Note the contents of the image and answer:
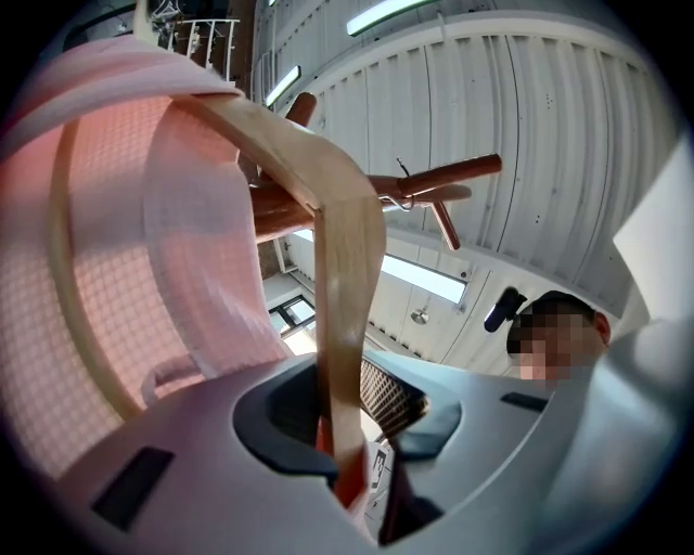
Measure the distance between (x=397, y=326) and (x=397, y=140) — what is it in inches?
97.74

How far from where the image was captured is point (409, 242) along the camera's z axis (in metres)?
1.486

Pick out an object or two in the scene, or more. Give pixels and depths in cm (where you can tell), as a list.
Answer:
- hook (401, 205)
- peg (440, 176): 12.3 cm

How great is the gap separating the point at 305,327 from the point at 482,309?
334.3 centimetres

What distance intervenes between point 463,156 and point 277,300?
4.323 meters

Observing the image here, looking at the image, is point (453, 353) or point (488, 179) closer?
point (488, 179)

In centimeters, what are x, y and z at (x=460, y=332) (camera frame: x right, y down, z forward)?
(131.0, 65.3, 163.1)

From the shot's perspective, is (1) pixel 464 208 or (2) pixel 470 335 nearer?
(1) pixel 464 208

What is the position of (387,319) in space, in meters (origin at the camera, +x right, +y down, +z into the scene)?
(0.668, 0.717, 2.630)

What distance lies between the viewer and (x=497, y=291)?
1.182 metres

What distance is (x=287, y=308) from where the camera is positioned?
3992 mm

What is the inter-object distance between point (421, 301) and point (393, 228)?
99.7cm

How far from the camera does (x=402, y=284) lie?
2.086 m

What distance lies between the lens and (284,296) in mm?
4037

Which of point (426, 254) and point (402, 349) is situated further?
point (402, 349)

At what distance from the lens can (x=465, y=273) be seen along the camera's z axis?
1.374 meters

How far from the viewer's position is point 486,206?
1.032m

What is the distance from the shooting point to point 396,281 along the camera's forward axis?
2.153 m
